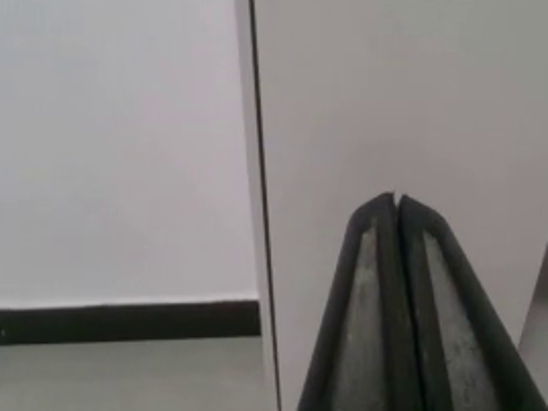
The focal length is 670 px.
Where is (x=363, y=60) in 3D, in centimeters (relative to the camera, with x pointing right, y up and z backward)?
(5.7, 9.1, -42.0)

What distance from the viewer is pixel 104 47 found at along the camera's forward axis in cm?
69.2

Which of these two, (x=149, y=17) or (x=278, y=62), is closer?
(x=278, y=62)

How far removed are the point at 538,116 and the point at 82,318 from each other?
66.5 centimetres

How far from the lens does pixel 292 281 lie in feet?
1.74

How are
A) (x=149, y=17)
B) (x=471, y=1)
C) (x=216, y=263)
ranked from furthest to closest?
(x=216, y=263) → (x=149, y=17) → (x=471, y=1)

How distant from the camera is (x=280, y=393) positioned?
0.62 meters

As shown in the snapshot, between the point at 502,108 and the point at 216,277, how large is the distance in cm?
51.5

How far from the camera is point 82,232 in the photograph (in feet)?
2.74

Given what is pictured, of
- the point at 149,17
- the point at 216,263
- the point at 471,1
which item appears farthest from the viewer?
the point at 216,263

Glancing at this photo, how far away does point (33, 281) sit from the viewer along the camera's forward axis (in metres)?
0.88

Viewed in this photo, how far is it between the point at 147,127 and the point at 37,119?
114 millimetres

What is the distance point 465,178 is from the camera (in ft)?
1.57

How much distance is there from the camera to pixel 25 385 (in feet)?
2.92

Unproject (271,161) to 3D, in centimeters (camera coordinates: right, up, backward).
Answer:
(-0.1, 2.9, -45.9)

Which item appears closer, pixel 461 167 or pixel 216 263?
pixel 461 167

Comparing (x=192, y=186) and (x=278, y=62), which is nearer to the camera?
(x=278, y=62)

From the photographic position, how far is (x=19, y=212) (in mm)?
816

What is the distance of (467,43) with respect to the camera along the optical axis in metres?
0.42

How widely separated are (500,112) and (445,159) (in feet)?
0.16

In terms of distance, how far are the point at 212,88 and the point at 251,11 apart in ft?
1.06

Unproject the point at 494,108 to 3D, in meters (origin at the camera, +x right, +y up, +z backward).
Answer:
(0.150, 0.066, -0.445)

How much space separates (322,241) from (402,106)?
123 mm
